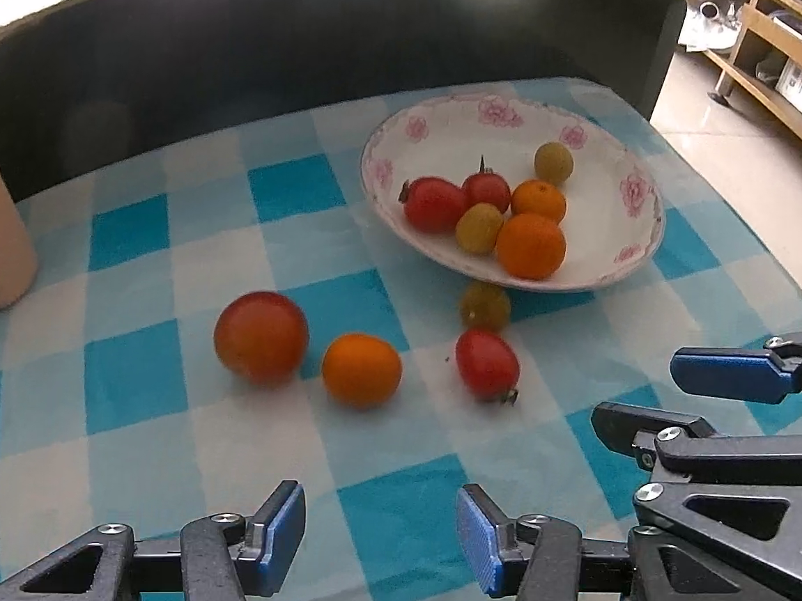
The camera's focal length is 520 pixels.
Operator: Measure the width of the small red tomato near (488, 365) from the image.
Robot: Approx. 3.0cm.
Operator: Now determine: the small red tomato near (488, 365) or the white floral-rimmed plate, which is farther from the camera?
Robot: The white floral-rimmed plate.
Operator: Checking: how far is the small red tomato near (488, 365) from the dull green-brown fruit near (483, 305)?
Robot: Approx. 3.6cm.
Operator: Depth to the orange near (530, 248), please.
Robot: Approx. 25.6cm.
